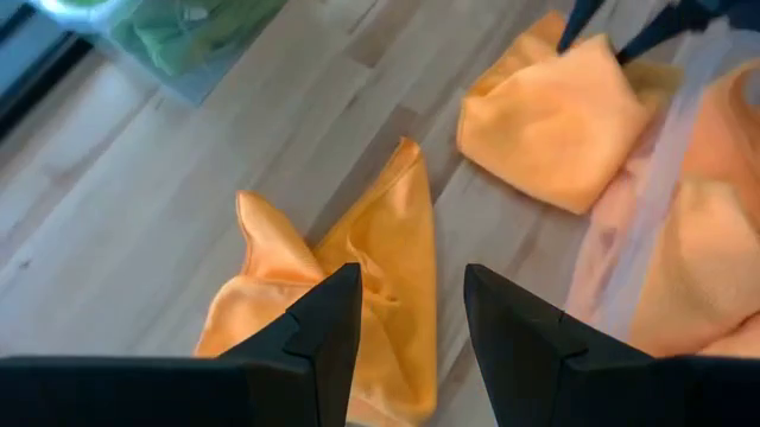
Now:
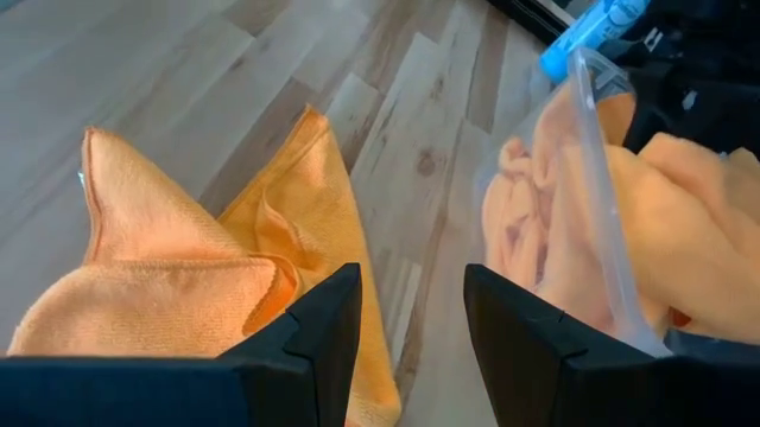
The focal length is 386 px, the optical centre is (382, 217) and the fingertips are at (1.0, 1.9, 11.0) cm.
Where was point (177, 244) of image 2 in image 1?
[284, 268]
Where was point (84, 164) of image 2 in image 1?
[237, 212]
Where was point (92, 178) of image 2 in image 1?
[241, 221]
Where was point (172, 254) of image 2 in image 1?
[280, 275]
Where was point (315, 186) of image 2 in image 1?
[398, 215]
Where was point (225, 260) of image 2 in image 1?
[310, 282]
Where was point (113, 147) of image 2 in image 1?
[250, 202]
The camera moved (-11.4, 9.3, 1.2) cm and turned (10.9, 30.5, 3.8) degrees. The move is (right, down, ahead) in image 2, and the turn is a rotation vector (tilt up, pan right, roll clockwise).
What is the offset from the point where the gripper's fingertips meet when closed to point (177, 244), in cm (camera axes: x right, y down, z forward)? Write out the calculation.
Same point in image 1: (284, 268)
Lens distortion: small
Without the rotation = (284, 268) rotated by (-10.9, -30.5, -3.8) degrees = (-8, 401)
Shift in x = -8 - 177 = -185 px
Pixels from centre = -8 - 382 = -390 px
Depth = (focal length * move right - pixels from centre * move ahead) / shift = (386 * (-11.4) - (-390) * 1.2) / (-185) = (-4400.4 - (-468)) / (-185) = -3932.4 / (-185) = 21.3 cm
Right of the camera = (x - centre x) * depth / focal length = (177 - 382) * 21.3 / 386 = -11.3 cm
Down from the camera = (y - centre y) * depth / focal length = (244 - 217) * 21.3 / 386 = 1.5 cm
From the fingertips = (right, down, depth) - fingertips = (-11.3, 1.5, 21.3) - (1.0, 1.9, 11.0) = (-12.3, -0.4, 10.3) cm
If I closed now, would that point be between the fingertips? no
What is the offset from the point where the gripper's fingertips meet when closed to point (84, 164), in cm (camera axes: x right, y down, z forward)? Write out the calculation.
Same point in image 1: (237, 212)
Lens distortion: small
Without the rotation = (237, 212) rotated by (-10.9, -30.5, -3.8) degrees = (-103, 329)
Shift in x = -103 - 84 = -187 px
Pixels from centre = -103 - 382 = -485 px
Depth = (focal length * move right - pixels from centre * move ahead) / shift = (386 * (-11.4) - (-485) * 1.2) / (-187) = (-4400.4 - (-582)) / (-187) = -3818.4 / (-187) = 20.4 cm
Right of the camera ≈ -16.0 cm
Down from the camera ≈ -2.8 cm
From the fingertips = (right, down, depth) - fingertips = (-16.0, -2.8, 20.4) - (1.0, 1.9, 11.0) = (-17.0, -4.7, 9.4) cm
If I closed now, would that point be between the fingertips? no
